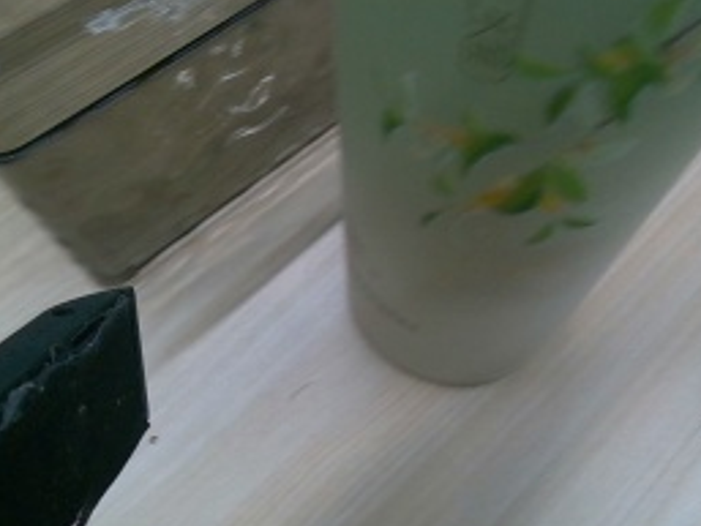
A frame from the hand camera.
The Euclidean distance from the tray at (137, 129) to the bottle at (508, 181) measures 0.114 metres.
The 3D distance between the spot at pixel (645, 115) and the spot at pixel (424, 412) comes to 0.128 metres.
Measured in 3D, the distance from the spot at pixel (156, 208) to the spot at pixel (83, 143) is 0.046 metres.
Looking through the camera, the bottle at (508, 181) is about 0.111 metres away.
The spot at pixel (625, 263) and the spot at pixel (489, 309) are 0.096 metres apart.
